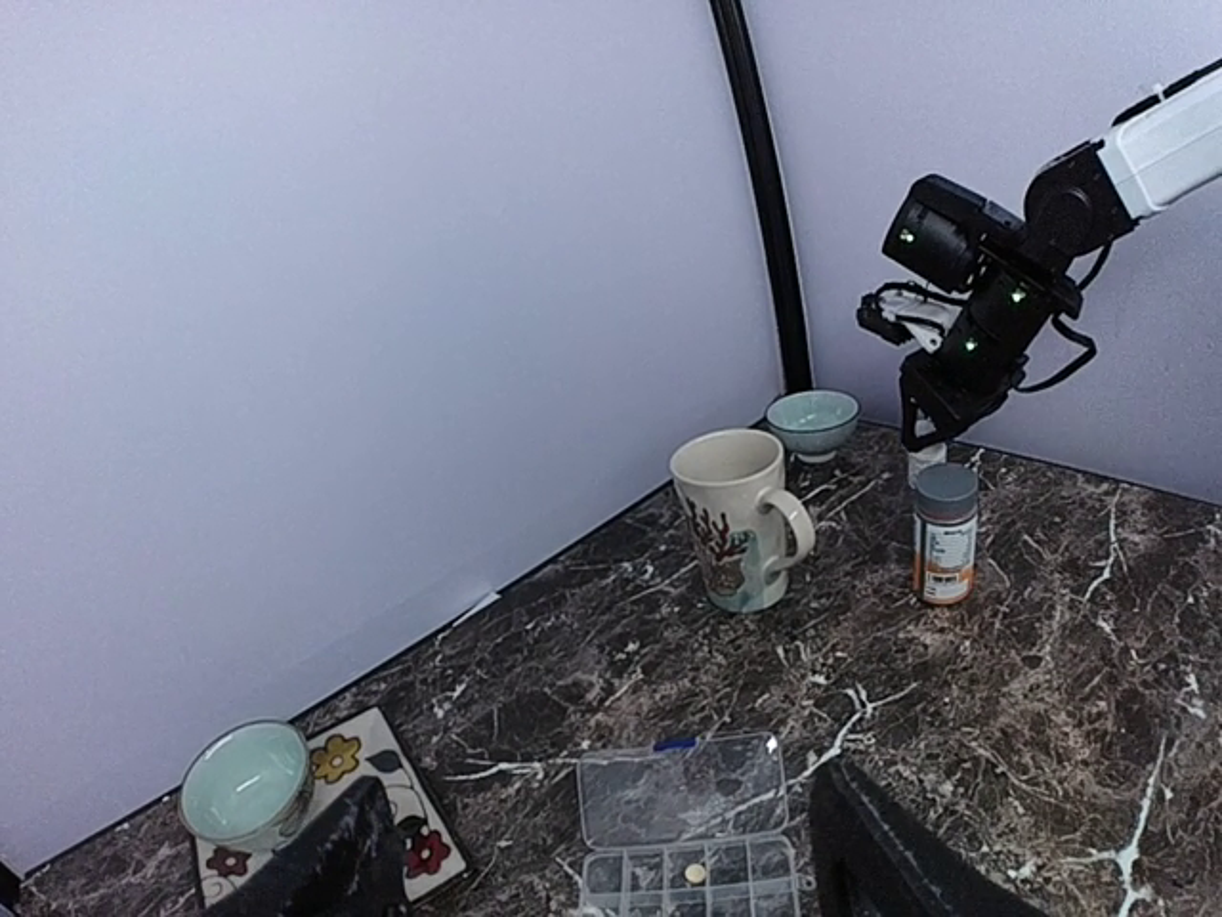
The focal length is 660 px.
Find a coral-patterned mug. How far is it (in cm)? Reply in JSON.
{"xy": [715, 491], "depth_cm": 48.6}
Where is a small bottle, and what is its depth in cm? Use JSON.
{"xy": [944, 568], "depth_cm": 46.4}
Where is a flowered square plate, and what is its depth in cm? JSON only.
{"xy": [354, 749], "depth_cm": 48.7}
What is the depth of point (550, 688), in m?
0.524
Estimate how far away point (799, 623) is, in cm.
51.9
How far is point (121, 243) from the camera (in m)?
0.405
